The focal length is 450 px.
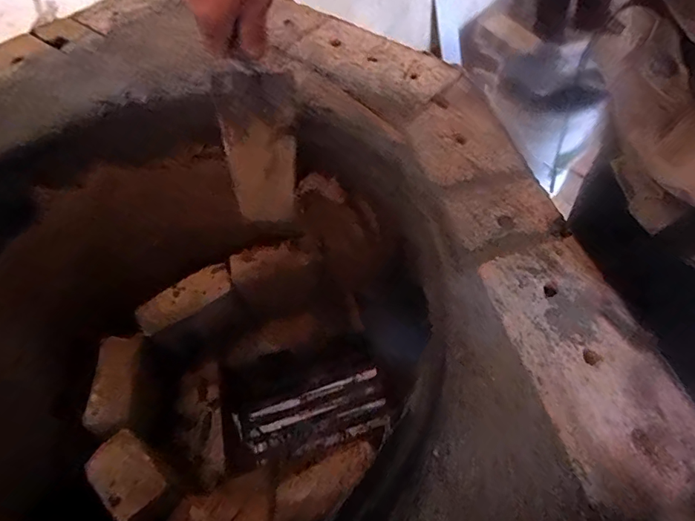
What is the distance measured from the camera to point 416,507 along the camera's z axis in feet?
1.012

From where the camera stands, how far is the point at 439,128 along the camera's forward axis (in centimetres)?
52.6

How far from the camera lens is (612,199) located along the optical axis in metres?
0.866

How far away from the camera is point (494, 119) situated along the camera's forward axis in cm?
52.8

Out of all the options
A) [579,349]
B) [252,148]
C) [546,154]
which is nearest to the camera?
[579,349]

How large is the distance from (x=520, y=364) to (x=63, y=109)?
63.5 cm

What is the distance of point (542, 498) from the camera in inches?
11.81

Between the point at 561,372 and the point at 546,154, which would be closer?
the point at 561,372

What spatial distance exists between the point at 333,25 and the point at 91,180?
400 mm

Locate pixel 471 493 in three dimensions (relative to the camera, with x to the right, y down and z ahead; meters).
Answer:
(0.087, 0.163, 0.309)

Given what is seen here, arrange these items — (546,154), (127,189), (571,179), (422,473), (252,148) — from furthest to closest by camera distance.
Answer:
(571,179)
(546,154)
(127,189)
(252,148)
(422,473)

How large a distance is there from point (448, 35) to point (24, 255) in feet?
5.380

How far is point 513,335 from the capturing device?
370 millimetres

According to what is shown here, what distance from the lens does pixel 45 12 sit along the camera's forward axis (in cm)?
75.1

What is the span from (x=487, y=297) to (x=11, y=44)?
79.5 cm

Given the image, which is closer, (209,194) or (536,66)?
(209,194)

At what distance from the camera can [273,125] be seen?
481 mm

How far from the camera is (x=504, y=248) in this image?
1.378 ft

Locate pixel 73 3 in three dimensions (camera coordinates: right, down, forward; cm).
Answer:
(-43.9, -41.5, 77.3)

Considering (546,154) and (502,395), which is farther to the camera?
(546,154)

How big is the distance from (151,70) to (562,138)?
3.734 feet

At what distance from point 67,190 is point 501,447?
22.36 inches

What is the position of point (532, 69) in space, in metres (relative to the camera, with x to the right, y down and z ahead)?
(0.590, -0.610, 1.401)
